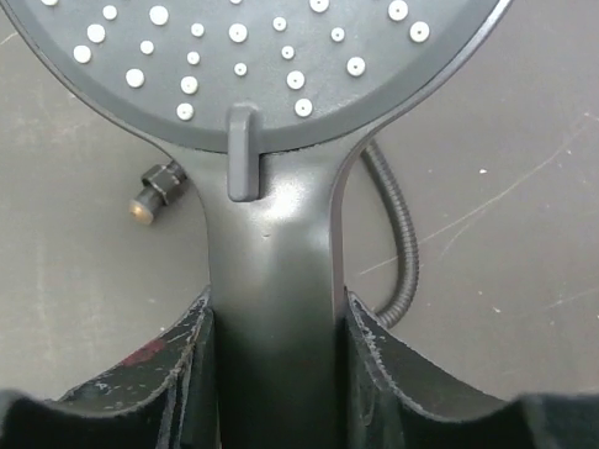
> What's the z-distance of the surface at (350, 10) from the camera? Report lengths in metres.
0.099 m
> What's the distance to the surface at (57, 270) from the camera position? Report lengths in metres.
0.269 m
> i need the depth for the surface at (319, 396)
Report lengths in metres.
0.114 m
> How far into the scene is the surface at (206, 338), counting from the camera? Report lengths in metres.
0.106 m
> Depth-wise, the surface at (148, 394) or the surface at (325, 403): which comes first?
the surface at (148, 394)
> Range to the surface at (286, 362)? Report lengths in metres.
0.112 m
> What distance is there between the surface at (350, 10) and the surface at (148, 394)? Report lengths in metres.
0.081 m
